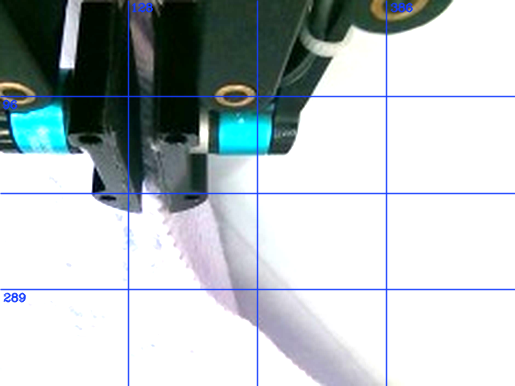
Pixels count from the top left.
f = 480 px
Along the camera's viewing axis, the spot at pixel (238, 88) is 0.068 m out.
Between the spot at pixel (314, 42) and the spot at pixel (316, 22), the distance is 0.003 m.
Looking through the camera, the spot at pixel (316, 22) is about 0.064 m away.
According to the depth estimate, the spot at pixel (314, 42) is 0.067 m from the camera.
